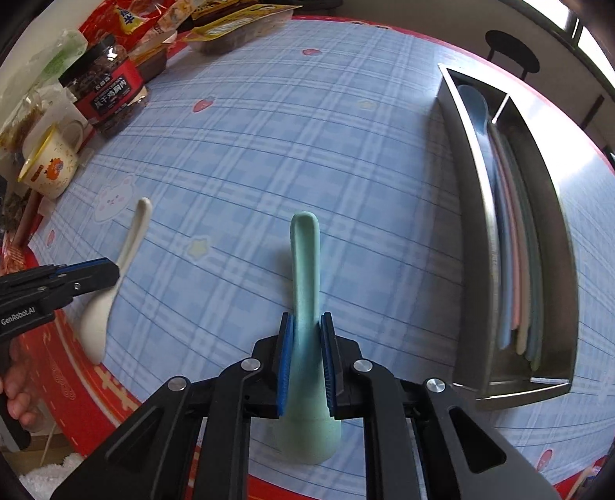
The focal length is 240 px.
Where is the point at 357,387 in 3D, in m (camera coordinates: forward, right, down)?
(0.071, 0.017, 0.047)

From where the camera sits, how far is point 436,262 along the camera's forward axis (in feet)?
0.455

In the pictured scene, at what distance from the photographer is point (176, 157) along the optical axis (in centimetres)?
18.9

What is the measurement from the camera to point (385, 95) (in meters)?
0.199

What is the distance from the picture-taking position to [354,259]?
14.4 centimetres

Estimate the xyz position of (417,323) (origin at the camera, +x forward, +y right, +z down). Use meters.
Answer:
(0.127, 0.065, 0.043)

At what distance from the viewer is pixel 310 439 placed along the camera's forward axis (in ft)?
0.320

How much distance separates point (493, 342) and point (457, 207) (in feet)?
0.340

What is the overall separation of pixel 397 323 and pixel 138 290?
182 mm

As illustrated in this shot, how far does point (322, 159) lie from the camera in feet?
0.563

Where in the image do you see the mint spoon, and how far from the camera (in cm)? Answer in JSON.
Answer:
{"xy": [305, 266], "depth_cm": 13.6}

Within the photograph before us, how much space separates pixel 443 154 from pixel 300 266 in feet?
0.502

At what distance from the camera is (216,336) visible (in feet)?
0.438

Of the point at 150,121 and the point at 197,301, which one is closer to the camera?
the point at 197,301

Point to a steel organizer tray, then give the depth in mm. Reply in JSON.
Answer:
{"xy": [469, 247], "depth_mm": 129}

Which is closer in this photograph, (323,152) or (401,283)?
(401,283)

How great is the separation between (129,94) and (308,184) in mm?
288

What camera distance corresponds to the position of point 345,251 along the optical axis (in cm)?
14.6

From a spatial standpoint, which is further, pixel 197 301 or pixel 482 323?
pixel 197 301
